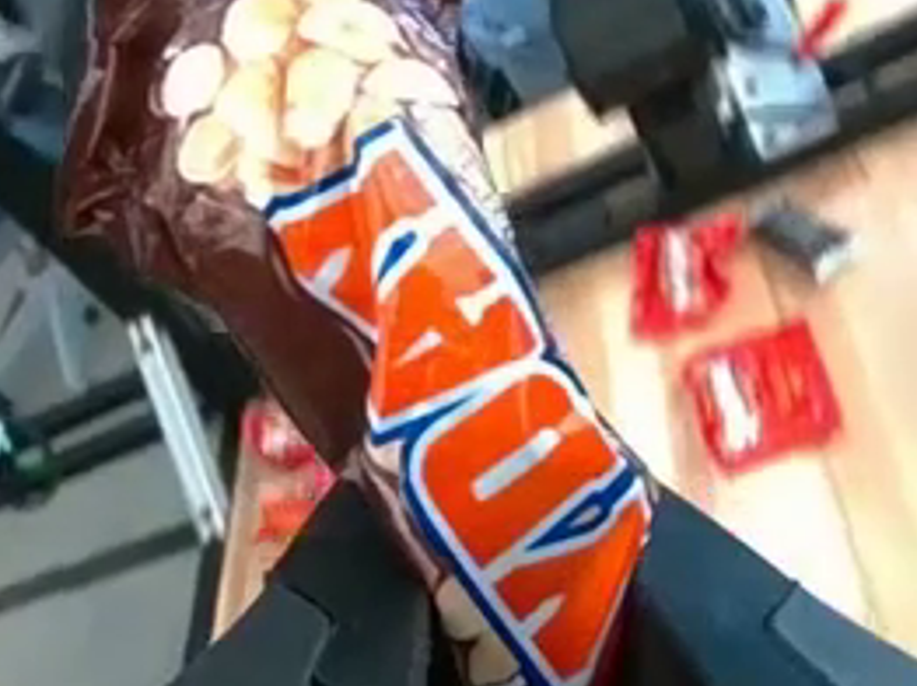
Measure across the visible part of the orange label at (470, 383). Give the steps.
True span ≈ 4.1 cm
Opposite edges: (362, 139), (598, 673)
Span in the image = sqrt((598 - 362)^2 + (673 - 139)^2) = 584 px
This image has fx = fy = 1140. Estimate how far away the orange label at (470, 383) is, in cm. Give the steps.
Depth = focal length * true span / span in the image = 1140 * 4.1 / 584 = 8.0 cm
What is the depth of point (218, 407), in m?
0.81
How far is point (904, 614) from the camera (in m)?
0.47
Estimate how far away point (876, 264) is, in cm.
60.1
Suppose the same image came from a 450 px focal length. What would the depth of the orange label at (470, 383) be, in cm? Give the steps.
Depth = focal length * true span / span in the image = 450 * 4.1 / 584 = 3.2 cm
